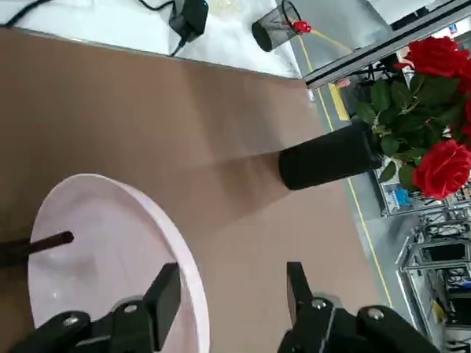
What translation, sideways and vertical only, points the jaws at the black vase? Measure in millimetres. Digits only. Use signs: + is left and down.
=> [-182, -33]
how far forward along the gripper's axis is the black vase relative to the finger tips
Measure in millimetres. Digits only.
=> 405
